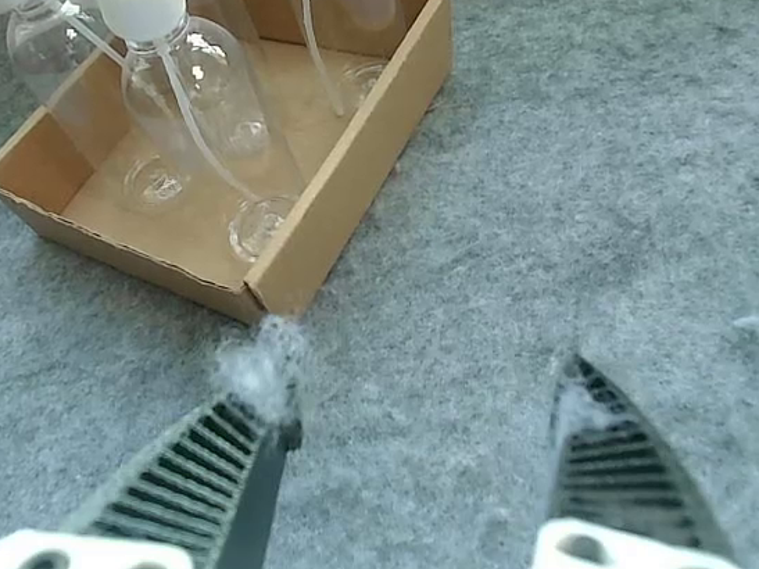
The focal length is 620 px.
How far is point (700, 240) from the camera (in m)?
0.21
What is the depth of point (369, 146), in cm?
23.3
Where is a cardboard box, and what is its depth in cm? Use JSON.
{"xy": [38, 171], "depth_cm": 28.1}
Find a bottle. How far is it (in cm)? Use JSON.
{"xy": [192, 90], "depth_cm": 19.0}
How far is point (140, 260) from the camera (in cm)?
22.7
